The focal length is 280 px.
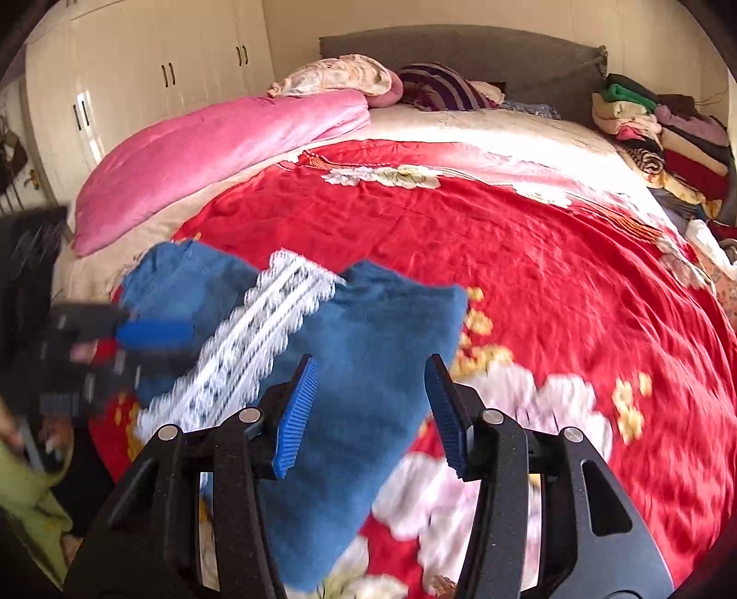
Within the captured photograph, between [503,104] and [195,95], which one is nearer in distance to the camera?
[503,104]

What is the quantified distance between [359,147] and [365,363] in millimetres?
578

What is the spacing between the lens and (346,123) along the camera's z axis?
823 mm

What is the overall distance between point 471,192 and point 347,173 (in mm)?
229

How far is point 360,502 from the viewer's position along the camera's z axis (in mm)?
119

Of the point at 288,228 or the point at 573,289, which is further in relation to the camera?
the point at 288,228

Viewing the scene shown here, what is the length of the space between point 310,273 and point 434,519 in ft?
0.66

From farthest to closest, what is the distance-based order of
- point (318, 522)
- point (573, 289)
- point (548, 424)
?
point (573, 289) → point (548, 424) → point (318, 522)

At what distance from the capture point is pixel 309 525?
4.24 inches

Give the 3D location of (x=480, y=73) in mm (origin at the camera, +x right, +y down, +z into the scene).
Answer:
(732, -1435, 1311)

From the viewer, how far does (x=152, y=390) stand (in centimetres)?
17.4

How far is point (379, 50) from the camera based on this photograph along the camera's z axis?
1.50m

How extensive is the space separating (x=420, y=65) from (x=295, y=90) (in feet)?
2.71

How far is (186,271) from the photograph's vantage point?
0.836 feet

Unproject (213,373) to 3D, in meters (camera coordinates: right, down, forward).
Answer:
(-0.113, 0.058, 0.179)

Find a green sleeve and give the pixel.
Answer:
(28,489)

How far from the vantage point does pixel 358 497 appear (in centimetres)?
12.0

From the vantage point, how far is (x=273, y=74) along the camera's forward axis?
7.043 feet
